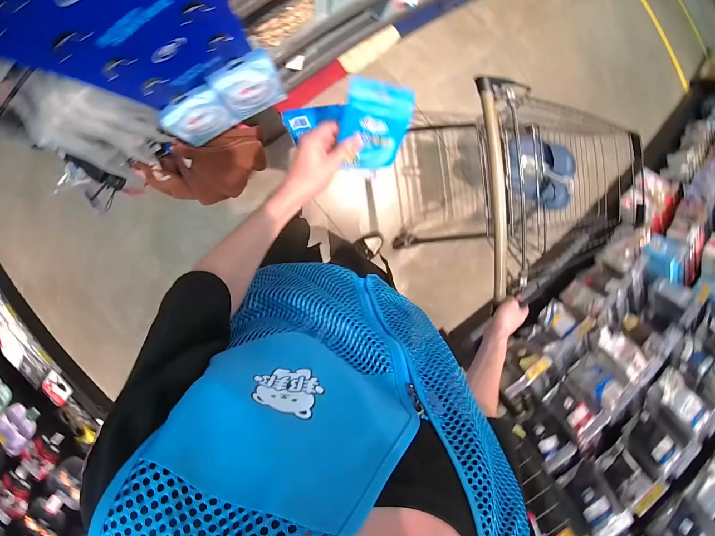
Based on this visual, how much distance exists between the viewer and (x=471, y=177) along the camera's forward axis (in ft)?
4.83

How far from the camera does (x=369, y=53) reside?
1.07 m

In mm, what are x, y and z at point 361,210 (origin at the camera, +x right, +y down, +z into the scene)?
(18, -246, 1469)

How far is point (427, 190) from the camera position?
1.48m

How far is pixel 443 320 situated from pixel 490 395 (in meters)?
1.17

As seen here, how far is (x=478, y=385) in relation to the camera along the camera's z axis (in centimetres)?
52.4

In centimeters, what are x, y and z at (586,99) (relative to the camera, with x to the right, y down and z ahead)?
(138.2, -98.2, 149.8)

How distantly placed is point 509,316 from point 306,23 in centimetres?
68.0

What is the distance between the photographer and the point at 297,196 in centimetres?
43.7

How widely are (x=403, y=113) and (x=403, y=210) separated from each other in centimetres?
107.9

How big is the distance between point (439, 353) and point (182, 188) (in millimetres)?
729

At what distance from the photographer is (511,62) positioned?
4.323 ft

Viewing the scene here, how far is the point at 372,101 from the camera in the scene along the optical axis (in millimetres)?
407

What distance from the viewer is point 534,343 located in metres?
1.32

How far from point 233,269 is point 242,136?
563 millimetres

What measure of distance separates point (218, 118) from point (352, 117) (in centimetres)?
20.8

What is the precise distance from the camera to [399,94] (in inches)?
15.81

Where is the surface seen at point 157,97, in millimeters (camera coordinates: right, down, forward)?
(-231, -207, 318)
